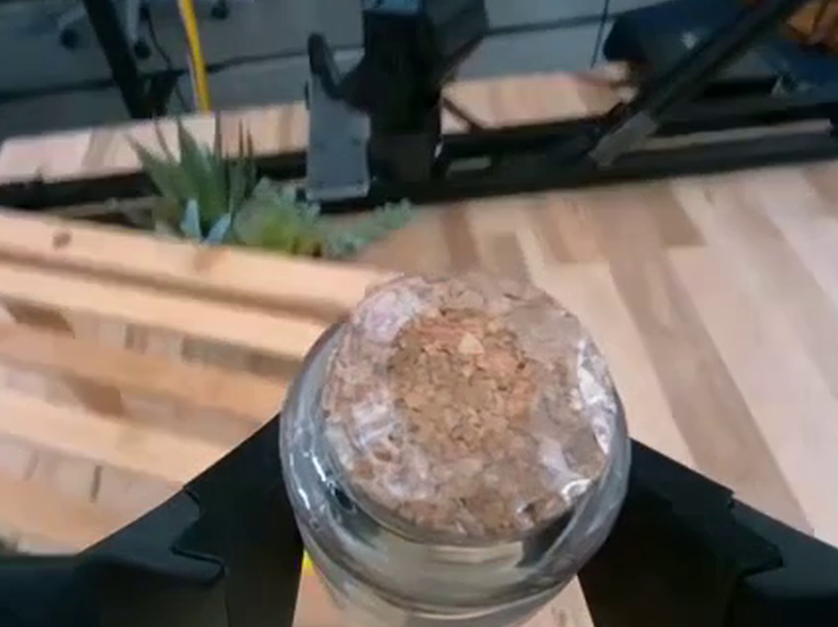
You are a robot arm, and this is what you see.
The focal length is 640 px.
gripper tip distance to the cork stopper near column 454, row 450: 43 mm
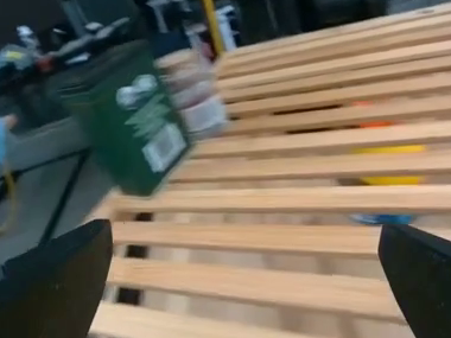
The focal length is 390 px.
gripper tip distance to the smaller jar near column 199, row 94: 175 mm
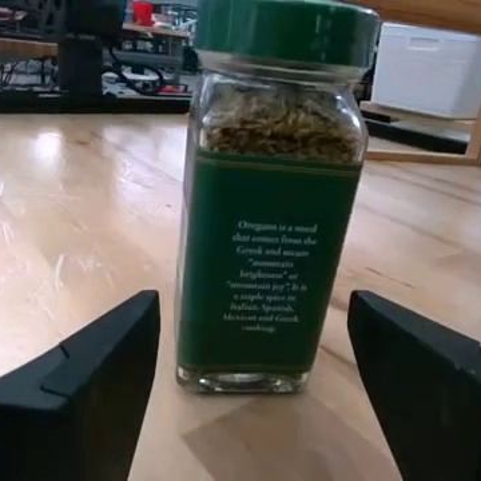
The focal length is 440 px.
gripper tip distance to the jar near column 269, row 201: 28 mm
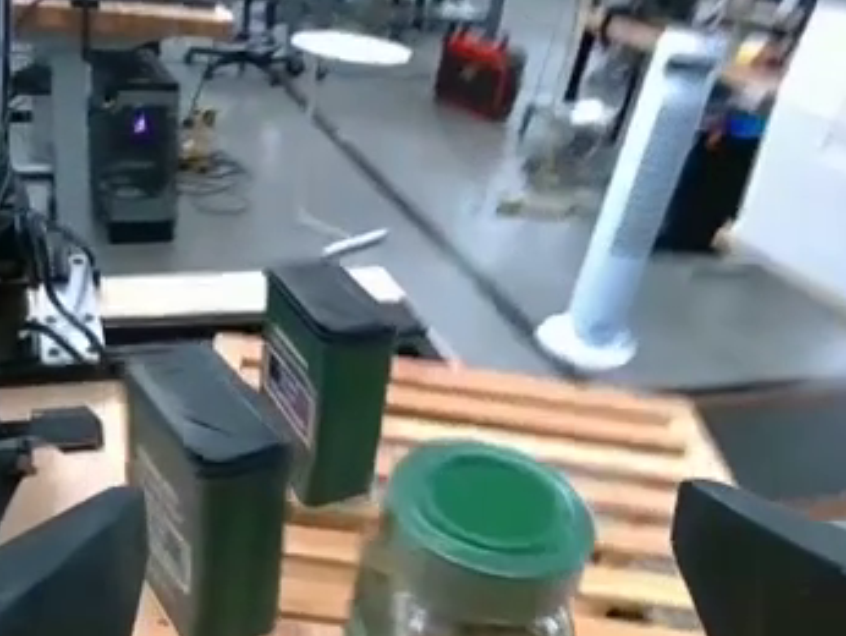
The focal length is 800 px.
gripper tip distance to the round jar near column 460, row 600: 55 mm
